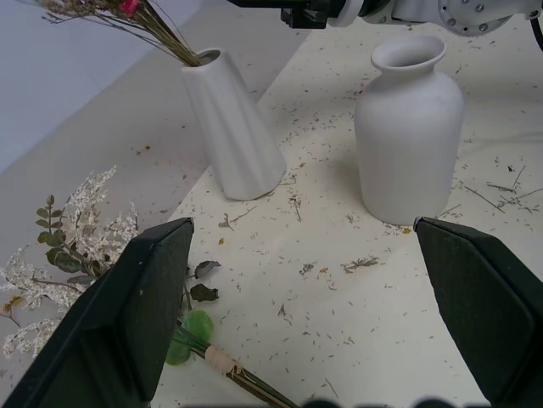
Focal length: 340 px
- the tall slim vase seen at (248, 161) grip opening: 5.6 cm
